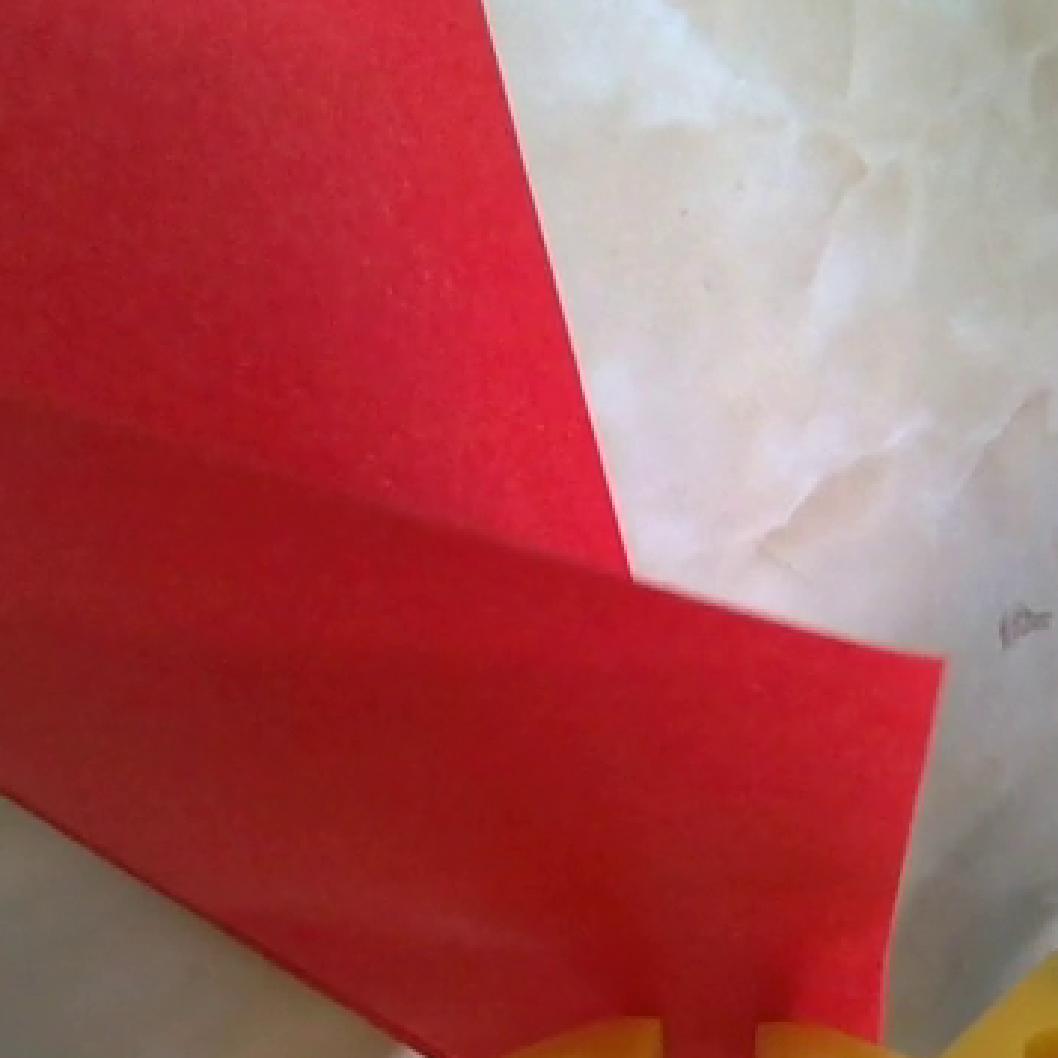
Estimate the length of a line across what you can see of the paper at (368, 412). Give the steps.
True size ≈ 5.6 cm
Edge pixels: (98, 851), (524, 161)
Apparent size = √((524 - 98)² + (851 - 161)²) = 811 px
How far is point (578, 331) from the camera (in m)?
0.094
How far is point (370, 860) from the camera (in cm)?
7.6
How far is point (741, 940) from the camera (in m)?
0.092
